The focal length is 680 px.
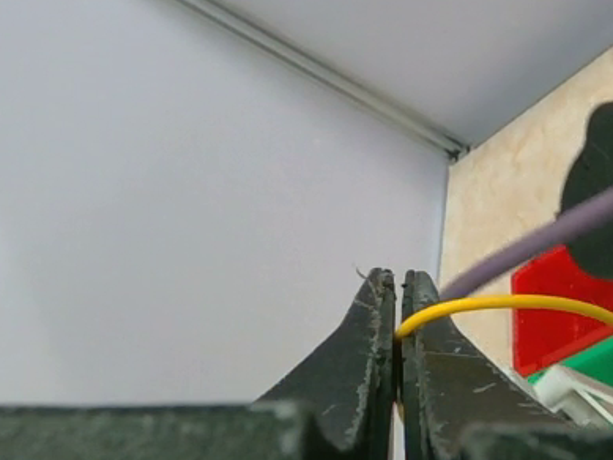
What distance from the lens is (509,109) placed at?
3.360 ft

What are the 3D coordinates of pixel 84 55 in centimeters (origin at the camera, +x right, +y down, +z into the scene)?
(-27.1, -21.7, 87.9)

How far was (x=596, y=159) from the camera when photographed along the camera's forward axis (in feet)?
0.79

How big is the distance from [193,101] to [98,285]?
0.943 feet

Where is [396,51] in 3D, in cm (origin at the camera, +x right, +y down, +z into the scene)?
(13.3, -26.2, 98.1)

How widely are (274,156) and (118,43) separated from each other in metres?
0.25

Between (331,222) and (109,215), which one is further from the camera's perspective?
(331,222)

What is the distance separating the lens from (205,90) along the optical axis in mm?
944

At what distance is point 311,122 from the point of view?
3.310ft

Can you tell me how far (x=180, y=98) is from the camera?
3.015 feet

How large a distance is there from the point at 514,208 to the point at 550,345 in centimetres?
26.2

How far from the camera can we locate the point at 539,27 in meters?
0.89

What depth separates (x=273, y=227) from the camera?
0.90 meters

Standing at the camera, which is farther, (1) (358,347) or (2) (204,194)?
(2) (204,194)

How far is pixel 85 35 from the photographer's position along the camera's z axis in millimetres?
890

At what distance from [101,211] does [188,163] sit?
13.0 centimetres

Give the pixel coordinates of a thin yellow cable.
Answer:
(566, 304)

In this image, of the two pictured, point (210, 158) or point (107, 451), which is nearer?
point (107, 451)
